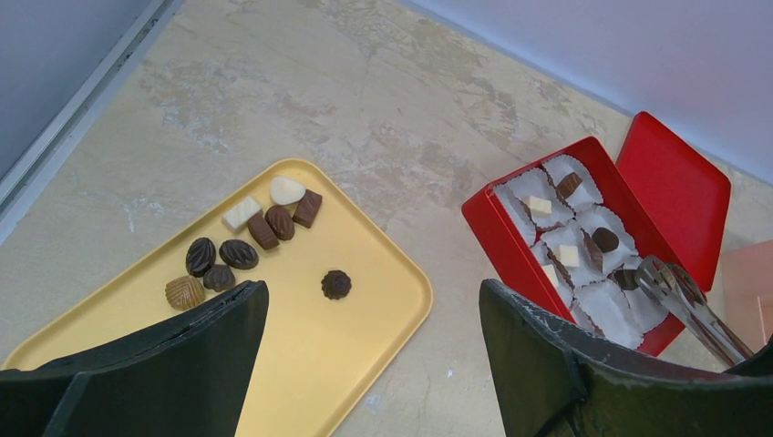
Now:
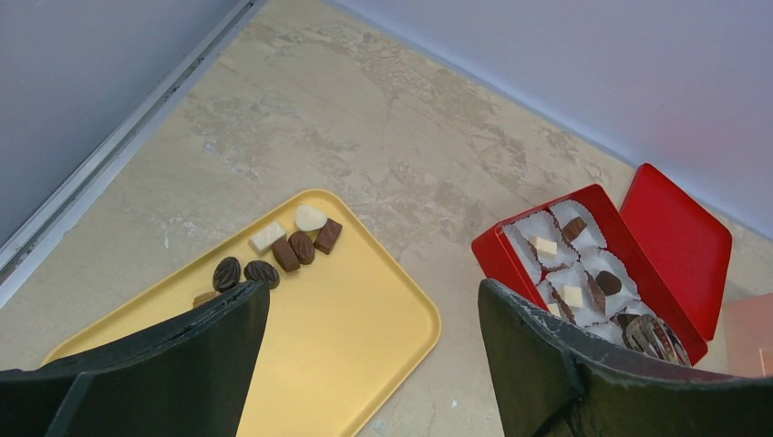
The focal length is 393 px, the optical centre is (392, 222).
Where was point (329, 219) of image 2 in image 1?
[308, 191]
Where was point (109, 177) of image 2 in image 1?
[61, 159]
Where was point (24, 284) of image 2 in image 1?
out of view
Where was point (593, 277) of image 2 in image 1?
[590, 234]
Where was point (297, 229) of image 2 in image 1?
[274, 203]
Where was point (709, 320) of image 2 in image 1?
[707, 271]
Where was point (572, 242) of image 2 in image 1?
[566, 199]
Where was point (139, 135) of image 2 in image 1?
[90, 110]
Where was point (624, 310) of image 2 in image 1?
[622, 267]
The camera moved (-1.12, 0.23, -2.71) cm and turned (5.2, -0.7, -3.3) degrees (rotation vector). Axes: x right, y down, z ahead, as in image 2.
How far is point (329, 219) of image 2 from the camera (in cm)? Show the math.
Match in image 1: (308, 191)
Lens distortion: small
With the camera's turn undone = (308, 191) rotated by (-5.2, 0.7, 3.3) degrees = (314, 222)
Disparity in x = 314 - 329 = -15 px
Pixels from centre = 314 - 392 = -78 px
Depth = (focal length · move right - pixels from centre · move ahead) / disparity = (393 · (-1.12) - (-78) · (-2.71)) / (-15) = (-440.16 - 211.38) / (-15) = -651.54 / (-15) = 43.4 cm
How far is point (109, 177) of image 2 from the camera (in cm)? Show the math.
Match in image 1: (61, 159)
Lens distortion: small
With the camera's turn undone = (61, 159) rotated by (-5.2, 0.7, 3.3) degrees = (76, 177)
Disparity in x = 76 - 109 = -33 px
Pixels from centre = 76 - 392 = -316 px
Depth = (focal length · move right - pixels from centre · move ahead) / disparity = (393 · (-1.12) - (-316) · (-2.71)) / (-33) = (-440.16 - 856.36) / (-33) = -1296.52 / (-33) = 39.3 cm
